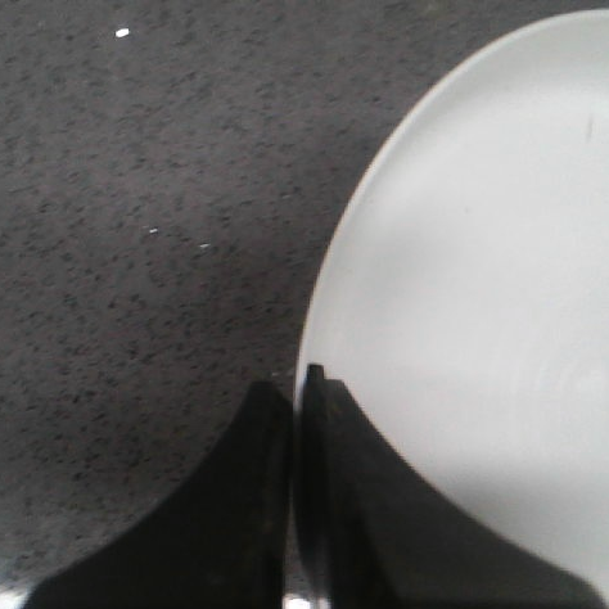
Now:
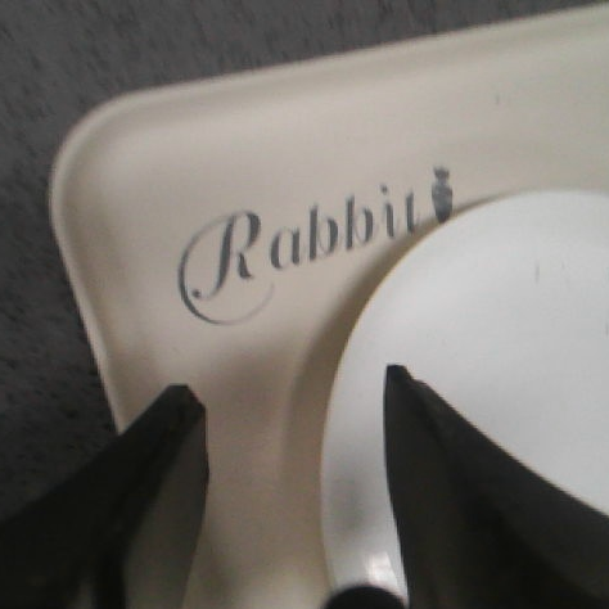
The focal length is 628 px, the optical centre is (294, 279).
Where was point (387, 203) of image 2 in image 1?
out of view
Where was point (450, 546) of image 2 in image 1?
on the gripper
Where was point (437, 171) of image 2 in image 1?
out of view
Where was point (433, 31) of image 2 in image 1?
out of view
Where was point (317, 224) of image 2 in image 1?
out of view
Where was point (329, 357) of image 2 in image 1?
out of view
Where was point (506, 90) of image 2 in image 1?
out of view
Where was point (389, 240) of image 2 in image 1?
out of view
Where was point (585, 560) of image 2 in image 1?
on the gripper
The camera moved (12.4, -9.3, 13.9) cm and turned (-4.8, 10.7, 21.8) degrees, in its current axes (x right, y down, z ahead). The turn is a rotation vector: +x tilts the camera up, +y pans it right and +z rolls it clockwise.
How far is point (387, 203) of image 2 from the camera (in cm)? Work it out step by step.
In image 1: out of view, so can't triangulate
Depth by eye ≈ 20.9 cm
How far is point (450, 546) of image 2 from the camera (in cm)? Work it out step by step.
In image 1: it moves with the camera, so can't triangulate
Depth by eye ≈ 8.9 cm
